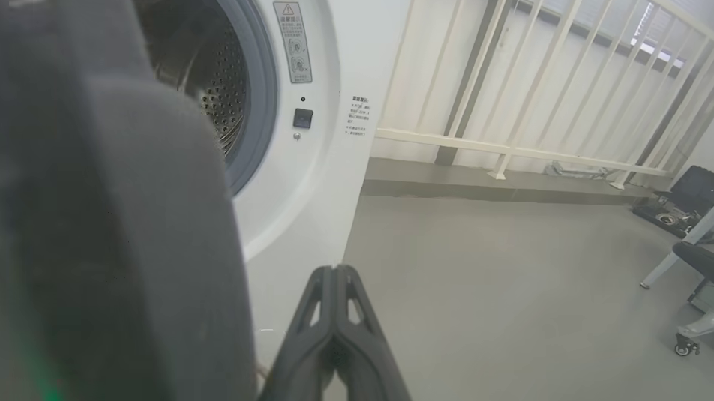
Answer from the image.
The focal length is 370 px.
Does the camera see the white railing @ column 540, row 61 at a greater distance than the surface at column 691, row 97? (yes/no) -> no
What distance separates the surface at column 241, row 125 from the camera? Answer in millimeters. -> The surface at column 241, row 125 sits about 433 mm away.
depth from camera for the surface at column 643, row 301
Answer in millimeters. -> Roughly 1218 mm.
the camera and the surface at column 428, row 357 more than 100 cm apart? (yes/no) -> no
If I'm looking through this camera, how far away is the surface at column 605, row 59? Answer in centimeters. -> Close to 176.3 cm.
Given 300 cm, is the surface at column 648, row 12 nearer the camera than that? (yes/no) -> yes
